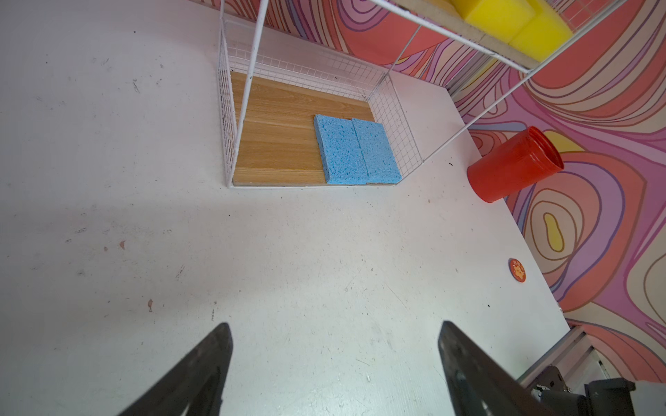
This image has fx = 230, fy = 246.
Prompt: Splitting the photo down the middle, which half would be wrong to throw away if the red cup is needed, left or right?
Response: Right

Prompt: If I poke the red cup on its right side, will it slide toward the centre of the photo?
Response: Yes

